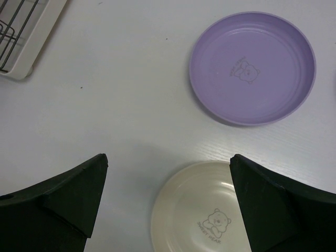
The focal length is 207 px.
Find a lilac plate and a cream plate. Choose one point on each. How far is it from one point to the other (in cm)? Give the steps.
Lilac plate: at (252, 68), depth ≈ 35.7 cm
Cream plate: at (205, 210), depth ≈ 32.8 cm
Gap across the image ≈ 25.0 cm
Depth gap = 35.7 - 32.8 = 2.9 cm
Straight-line distance = √(gap across the image² + depth gap²) = √(25.0² + 2.9²) = 25.2 cm
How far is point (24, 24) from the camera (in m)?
0.43
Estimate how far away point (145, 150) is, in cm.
36.0
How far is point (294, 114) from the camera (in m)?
0.34
